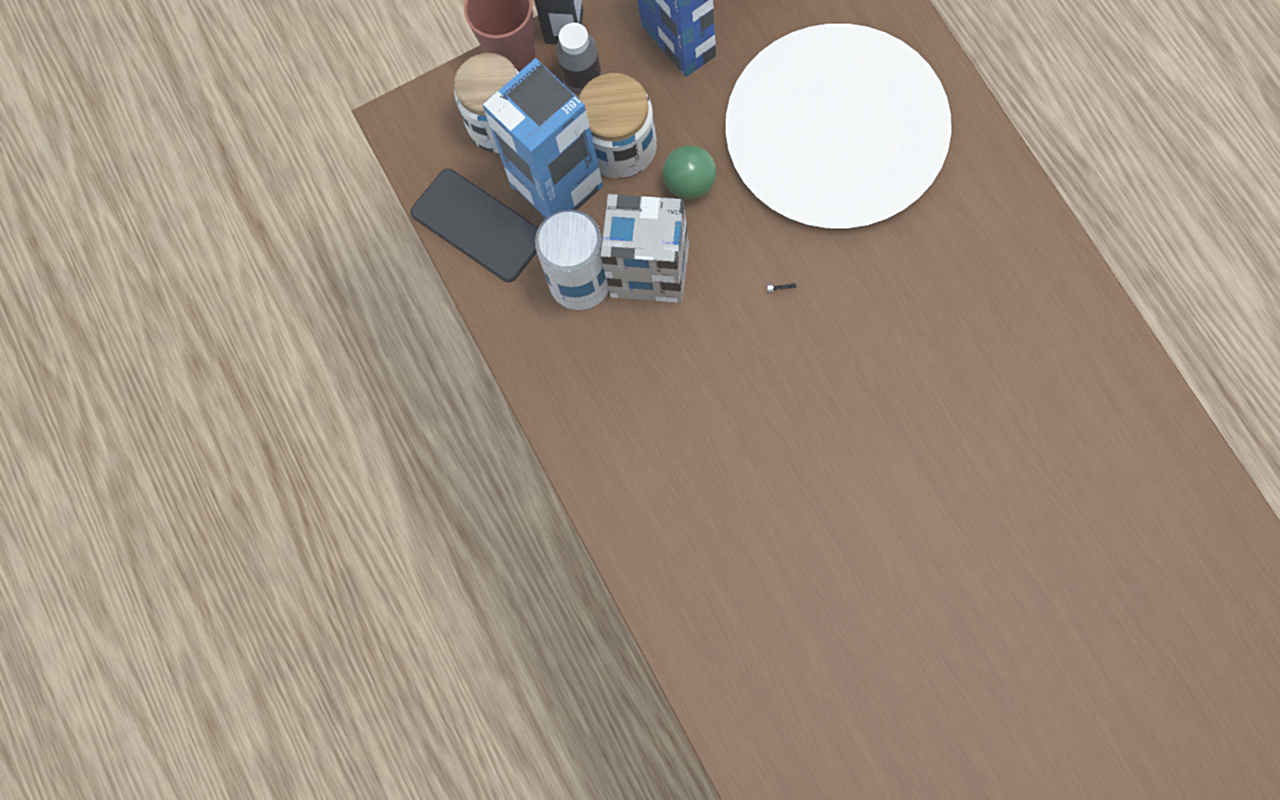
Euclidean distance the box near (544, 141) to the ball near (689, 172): 0.6 ft
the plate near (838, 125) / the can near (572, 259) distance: 1.2 ft
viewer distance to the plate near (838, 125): 6.0 ft
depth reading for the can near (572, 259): 5.5 ft
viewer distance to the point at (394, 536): 7.8 ft
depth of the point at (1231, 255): 7.9 ft
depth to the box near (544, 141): 5.4 ft
